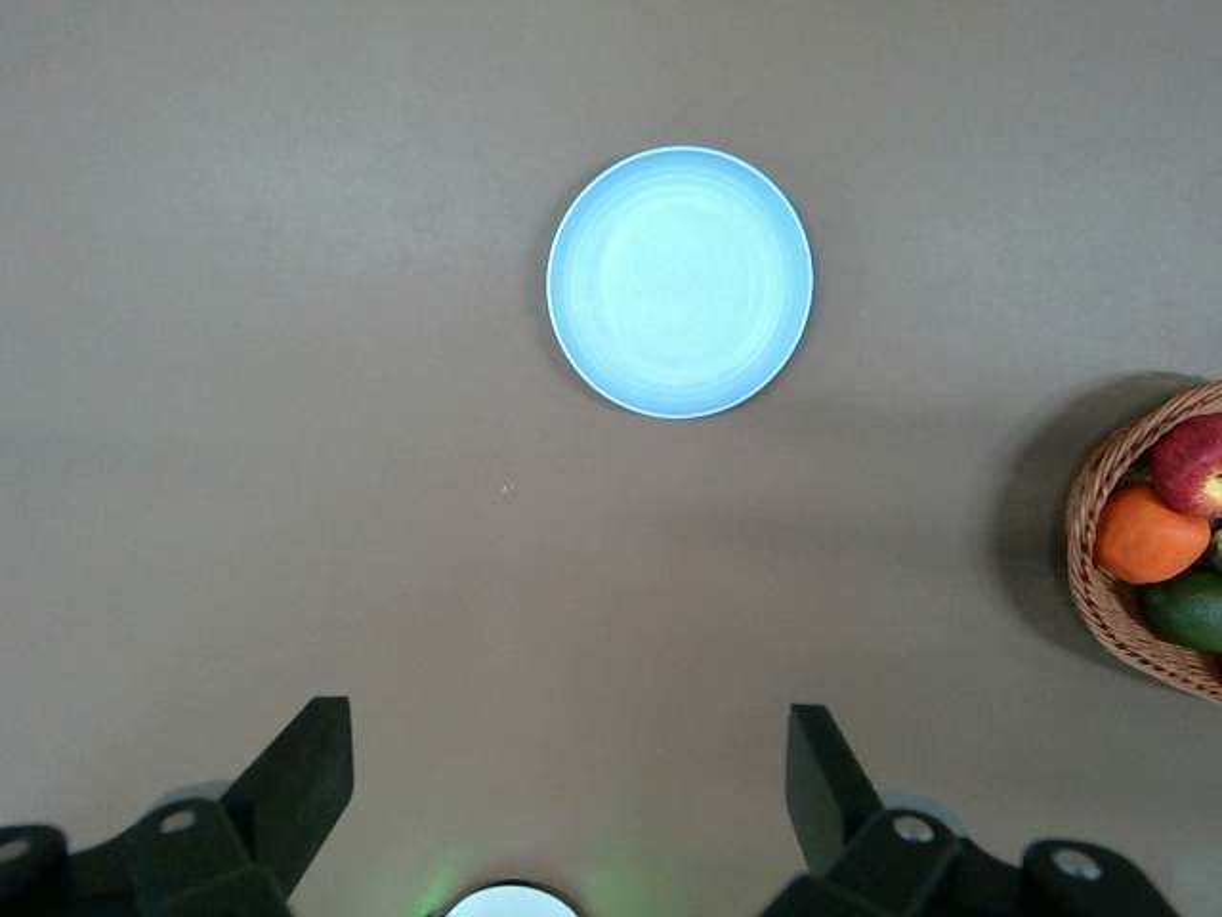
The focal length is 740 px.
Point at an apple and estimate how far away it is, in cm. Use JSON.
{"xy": [1188, 459], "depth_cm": 51.0}
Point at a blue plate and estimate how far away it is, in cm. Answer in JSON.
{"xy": [682, 281], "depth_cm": 56.9}
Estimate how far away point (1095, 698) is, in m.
0.654
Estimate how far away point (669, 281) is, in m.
0.569
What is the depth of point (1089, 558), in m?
0.557
